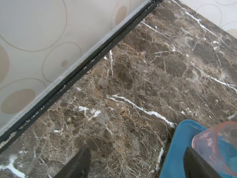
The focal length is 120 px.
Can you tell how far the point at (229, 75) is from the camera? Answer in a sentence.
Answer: I'd say 29.6 cm.
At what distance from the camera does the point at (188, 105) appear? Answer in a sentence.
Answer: The point at (188, 105) sits about 25.9 cm away.
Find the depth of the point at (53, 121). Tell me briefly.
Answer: 24.1 cm, roughly.
